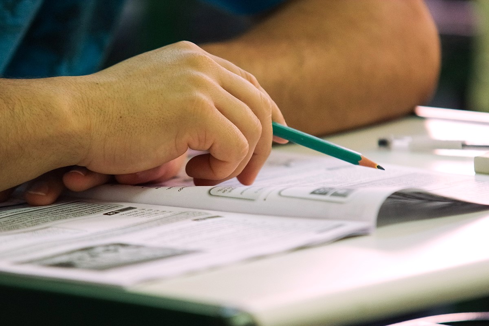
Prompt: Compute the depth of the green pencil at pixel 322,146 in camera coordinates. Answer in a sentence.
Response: The green pencil at pixel 322,146 sits about 0.546 m away.

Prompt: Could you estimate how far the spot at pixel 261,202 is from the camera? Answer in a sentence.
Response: That's 0.475 m.

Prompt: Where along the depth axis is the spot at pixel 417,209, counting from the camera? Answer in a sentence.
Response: Its depth is about 0.463 m.

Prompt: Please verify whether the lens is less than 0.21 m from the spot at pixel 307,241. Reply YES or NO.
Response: NO.

